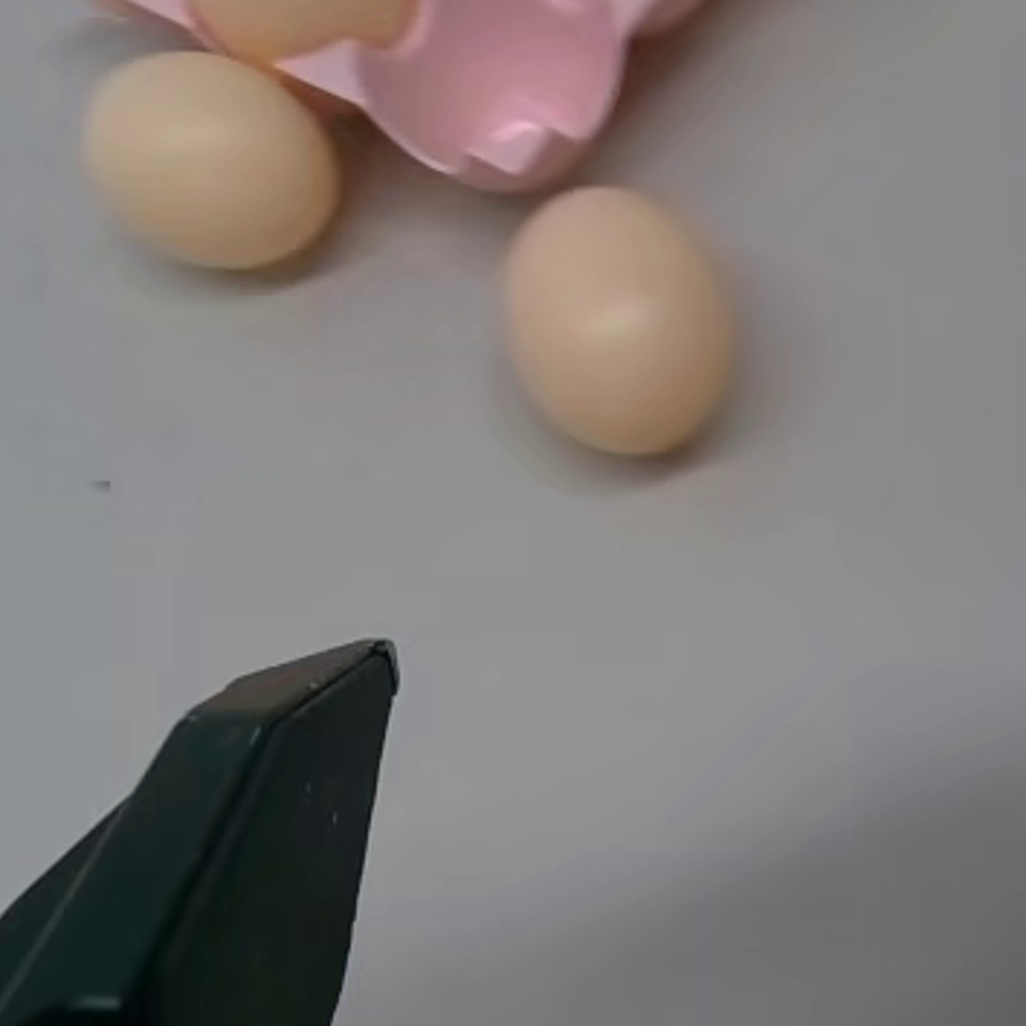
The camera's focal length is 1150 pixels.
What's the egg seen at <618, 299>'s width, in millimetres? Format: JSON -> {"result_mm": 38}
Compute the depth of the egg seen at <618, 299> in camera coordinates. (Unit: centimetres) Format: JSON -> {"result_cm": 18.2}
